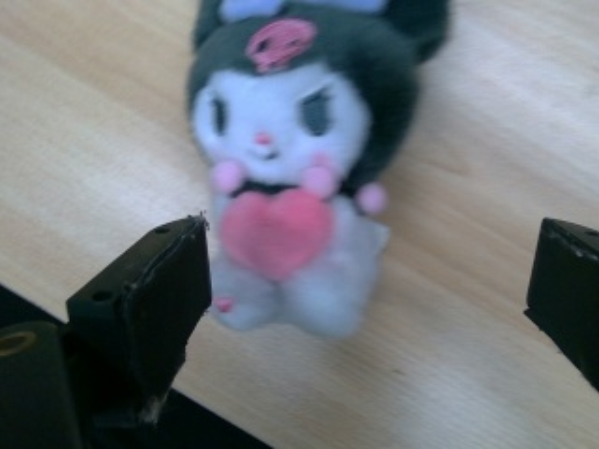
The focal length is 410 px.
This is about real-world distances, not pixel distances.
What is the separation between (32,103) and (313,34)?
0.432 ft

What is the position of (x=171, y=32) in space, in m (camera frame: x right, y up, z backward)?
(-0.050, 0.076, -0.166)

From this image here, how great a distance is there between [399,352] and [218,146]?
0.336ft

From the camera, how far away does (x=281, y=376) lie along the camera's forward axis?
16.6cm

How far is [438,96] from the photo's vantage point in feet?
0.487

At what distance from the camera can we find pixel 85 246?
17.7cm

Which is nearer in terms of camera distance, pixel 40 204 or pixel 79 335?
pixel 79 335

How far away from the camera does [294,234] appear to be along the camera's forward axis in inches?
4.33

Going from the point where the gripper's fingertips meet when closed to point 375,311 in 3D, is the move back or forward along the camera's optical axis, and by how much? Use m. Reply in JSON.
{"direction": "forward", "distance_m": 0.046}

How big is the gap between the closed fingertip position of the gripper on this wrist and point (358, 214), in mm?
10

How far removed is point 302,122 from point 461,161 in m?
0.071

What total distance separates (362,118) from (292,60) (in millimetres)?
24

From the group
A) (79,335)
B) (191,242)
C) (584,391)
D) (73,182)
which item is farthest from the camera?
(73,182)

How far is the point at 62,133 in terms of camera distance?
176 millimetres

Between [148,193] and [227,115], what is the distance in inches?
2.70

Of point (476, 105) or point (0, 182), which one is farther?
point (0, 182)

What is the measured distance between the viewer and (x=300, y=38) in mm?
111

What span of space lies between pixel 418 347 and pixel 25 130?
0.602ft

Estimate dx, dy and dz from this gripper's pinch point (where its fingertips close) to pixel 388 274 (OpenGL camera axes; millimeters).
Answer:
(16, -13, -44)

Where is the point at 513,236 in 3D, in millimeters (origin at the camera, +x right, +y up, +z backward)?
(81, -5, -146)

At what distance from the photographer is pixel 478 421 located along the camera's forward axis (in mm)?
152

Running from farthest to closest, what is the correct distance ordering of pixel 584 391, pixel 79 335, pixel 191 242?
pixel 584 391, pixel 191 242, pixel 79 335

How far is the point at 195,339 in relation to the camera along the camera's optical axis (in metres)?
0.171

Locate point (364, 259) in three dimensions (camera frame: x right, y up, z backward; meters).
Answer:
(0.016, -0.009, -0.101)

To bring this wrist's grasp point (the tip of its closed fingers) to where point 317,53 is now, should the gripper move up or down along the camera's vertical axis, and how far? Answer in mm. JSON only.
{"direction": "up", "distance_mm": 52}

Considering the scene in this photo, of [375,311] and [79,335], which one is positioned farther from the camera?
[375,311]

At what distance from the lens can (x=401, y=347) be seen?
0.156 meters
